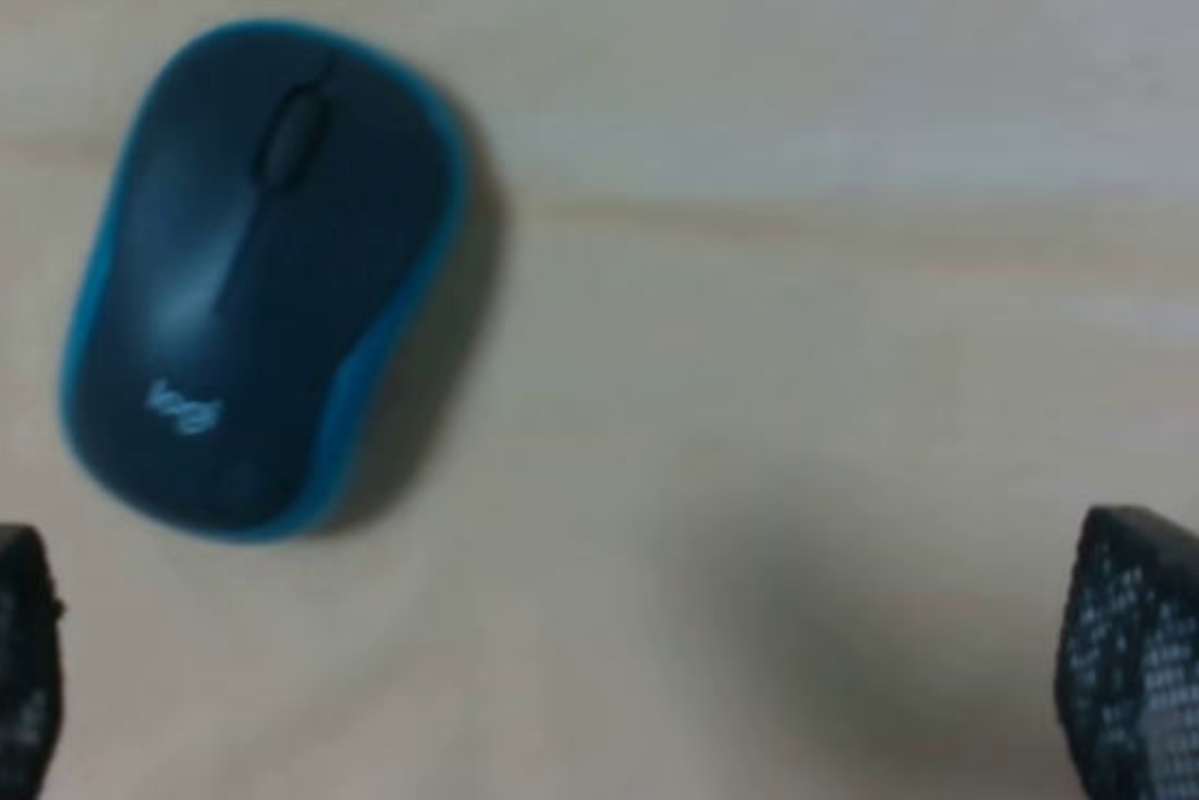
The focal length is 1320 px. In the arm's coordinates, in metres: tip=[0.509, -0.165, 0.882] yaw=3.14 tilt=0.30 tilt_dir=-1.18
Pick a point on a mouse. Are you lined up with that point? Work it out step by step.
Mouse: pixel (280, 224)
Going straight down, the gripper lands at: (580, 352)
Error right in the picture ≈ -0.049 m
Error up in the picture ≈ 0.027 m
Picture right, in the arm's axes = (cos(yaw), sin(yaw)) = (cos(3.14), sin(3.14)) = (-1.000, 0.002)
Picture up, in the arm's axes = (-sin(yaw), cos(yaw)) = (-0.002, -1.000)
Move = error right × picture right + error up × picture up = -0.049 × (-1.000, 0.002) + 0.027 × (-0.002, -1.000) = (0.049, -0.027) m
New position = tip + move = (0.509, -0.165) + (0.049, -0.027) = (0.558, -0.192) m
Distance to move = √(0.049² + (-0.027)²) = 0.056 m
Lined up (within 0.02 m)? 0.056 ≥ 0.02, so no
